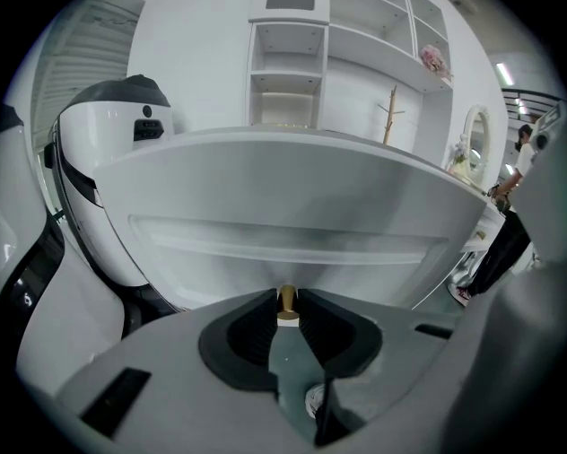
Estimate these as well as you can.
> Looking at this photo, what's the depth of point column 334, row 230 in m?
~0.099 m.
> Guess how far point column 271, row 120 is from the lens. Answer in m.
~0.603 m.
> How long would a straight line from point column 379, row 222 to point column 334, row 230 be in m?
~0.039 m.
> Guess how far point column 318, row 110 is from the lens. Answer in m.
~0.397 m.
> Give an estimate of the distance between point column 318, row 110 and point column 248, row 237. Answer in m.
~0.549 m.
> the depth at point column 296, row 105 in m?
~0.554 m.
> What is the Euclidean distance between point column 268, row 202 and point column 296, row 105 in m?
~0.769 m.
> the depth at point column 248, row 237 in m?
~0.103 m.
